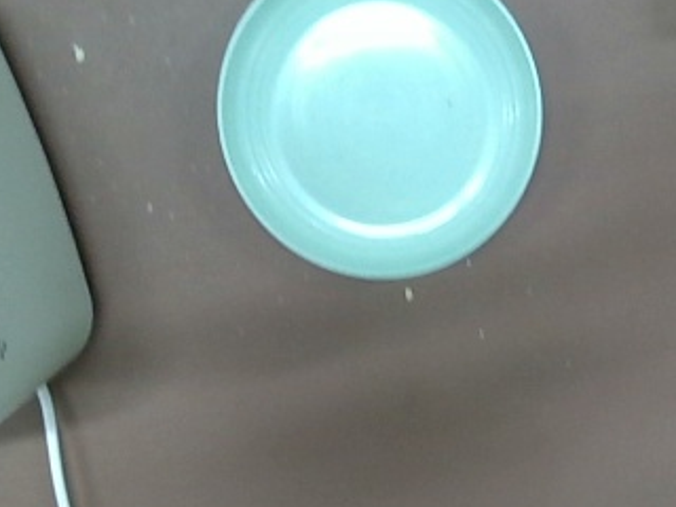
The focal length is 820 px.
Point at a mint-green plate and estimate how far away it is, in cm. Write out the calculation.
Position in the image: (381, 100)
Edge pixels: (218, 110), (541, 110)
Apparent size = 541 - 218 = 323 px
Actual size ≈ 20.0 cm
Distance = focal length × actual size / apparent size = 820 × 20.0 / 323 = 50.8 cm
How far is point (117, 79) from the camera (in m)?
0.508
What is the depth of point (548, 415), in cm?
59.5
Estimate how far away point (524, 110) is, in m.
0.517
